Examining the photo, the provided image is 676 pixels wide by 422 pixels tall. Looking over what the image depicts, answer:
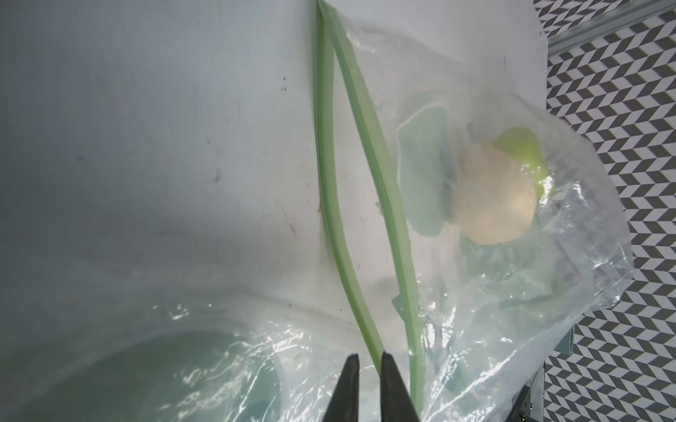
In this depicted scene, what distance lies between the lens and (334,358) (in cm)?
15.1

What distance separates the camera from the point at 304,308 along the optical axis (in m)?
0.14

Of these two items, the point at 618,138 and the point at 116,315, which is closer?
the point at 116,315

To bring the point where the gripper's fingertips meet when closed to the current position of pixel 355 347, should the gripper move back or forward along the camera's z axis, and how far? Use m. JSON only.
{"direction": "forward", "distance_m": 0.066}

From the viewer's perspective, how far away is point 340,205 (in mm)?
141

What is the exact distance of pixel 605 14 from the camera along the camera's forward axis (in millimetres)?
500

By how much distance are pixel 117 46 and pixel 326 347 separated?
158 mm

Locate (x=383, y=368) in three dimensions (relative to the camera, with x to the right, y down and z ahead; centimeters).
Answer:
(1.1, 4.8, 8.1)

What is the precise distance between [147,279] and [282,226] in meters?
0.06

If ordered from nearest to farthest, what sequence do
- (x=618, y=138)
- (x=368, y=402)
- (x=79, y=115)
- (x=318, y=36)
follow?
(x=79, y=115) → (x=318, y=36) → (x=368, y=402) → (x=618, y=138)

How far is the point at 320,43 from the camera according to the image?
5.13 inches

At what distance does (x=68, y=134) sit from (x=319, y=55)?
0.356 feet

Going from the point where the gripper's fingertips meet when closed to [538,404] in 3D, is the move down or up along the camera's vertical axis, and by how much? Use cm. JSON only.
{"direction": "down", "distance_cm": 37.9}

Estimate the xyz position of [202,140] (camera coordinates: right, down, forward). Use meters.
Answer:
(-0.061, -0.030, 0.097)

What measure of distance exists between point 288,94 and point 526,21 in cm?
57.6

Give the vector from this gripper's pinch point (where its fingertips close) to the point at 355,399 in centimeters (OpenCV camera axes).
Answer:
(0.1, -0.2, -2.7)

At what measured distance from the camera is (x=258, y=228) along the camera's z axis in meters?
0.12

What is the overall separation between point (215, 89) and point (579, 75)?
0.82 metres

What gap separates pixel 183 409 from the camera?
9.6 centimetres

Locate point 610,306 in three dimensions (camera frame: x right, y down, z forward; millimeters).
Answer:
(599, 187, 543)

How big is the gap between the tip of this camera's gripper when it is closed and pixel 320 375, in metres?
0.07

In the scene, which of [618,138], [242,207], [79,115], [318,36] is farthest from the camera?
[618,138]

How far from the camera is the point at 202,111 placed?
0.10m

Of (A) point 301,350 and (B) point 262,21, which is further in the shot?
(A) point 301,350

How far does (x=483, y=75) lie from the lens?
303mm

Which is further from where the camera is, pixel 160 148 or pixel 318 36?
pixel 318 36
